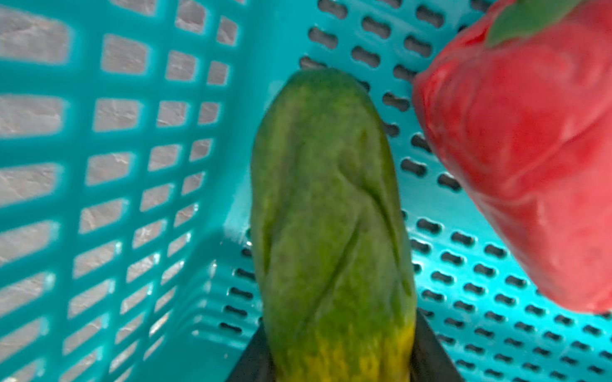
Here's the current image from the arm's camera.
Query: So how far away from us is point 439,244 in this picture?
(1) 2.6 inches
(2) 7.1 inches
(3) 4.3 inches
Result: 3
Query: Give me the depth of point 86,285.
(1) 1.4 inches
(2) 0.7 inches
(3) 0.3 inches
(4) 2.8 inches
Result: 4
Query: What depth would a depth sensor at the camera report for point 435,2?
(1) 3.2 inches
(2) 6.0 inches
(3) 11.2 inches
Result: 1
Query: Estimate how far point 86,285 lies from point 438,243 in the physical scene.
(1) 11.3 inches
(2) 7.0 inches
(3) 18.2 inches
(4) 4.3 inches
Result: 4
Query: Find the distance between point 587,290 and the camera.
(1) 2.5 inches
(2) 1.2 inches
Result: 1
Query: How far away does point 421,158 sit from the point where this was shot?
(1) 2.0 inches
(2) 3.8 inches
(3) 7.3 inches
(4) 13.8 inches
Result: 2
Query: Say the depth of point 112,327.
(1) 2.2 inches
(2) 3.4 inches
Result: 2
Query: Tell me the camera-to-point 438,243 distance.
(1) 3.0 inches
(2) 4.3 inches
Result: 2
